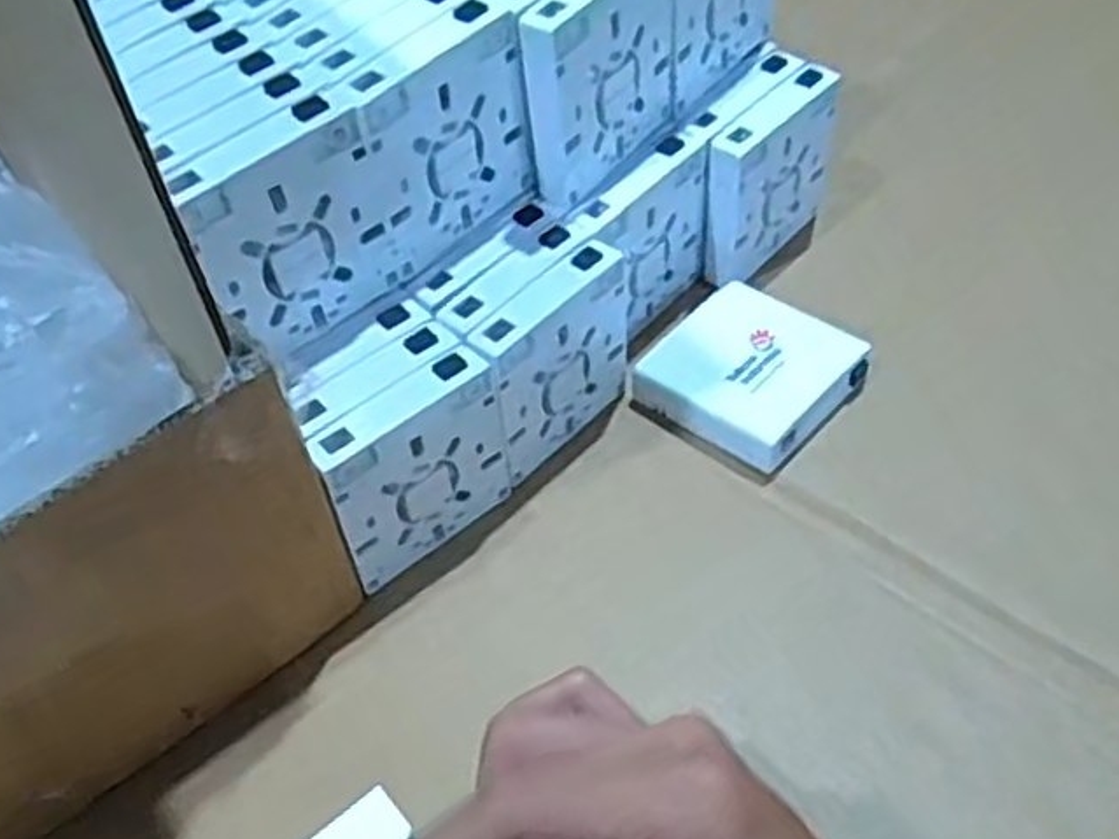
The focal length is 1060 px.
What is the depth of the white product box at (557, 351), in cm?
50.1
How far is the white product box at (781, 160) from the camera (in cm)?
56.4
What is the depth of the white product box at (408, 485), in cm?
46.9
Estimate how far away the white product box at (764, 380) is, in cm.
53.4
